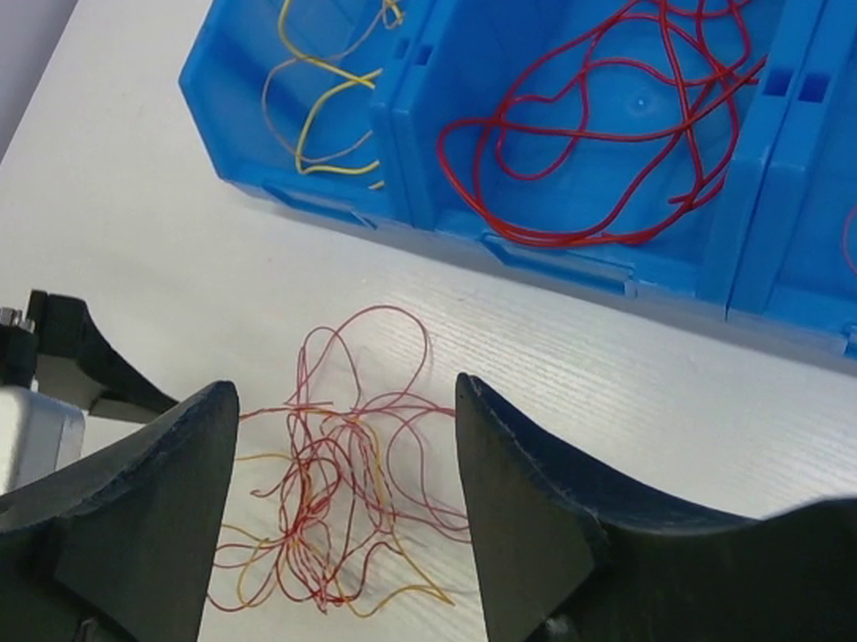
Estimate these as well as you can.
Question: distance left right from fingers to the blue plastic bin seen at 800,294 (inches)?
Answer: 6.9 inches to the right

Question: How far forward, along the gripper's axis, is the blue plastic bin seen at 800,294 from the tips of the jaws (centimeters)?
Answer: 7.9 centimeters

